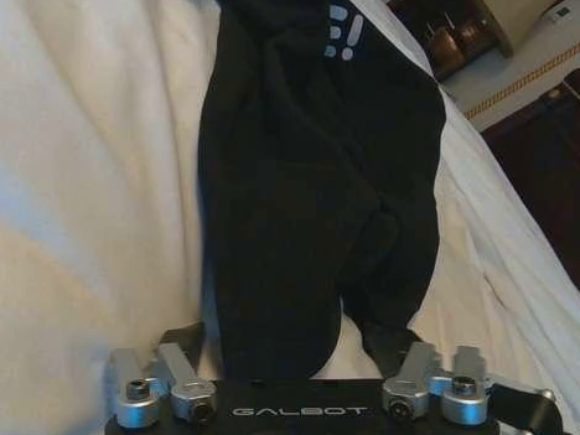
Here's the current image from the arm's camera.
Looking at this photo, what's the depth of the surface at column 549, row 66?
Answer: That's 2.37 m.
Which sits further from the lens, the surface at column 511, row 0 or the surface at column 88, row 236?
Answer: It's the surface at column 511, row 0.
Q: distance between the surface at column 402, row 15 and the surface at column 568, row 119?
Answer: About 1.80 m apart.
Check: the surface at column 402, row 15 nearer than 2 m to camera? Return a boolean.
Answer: False
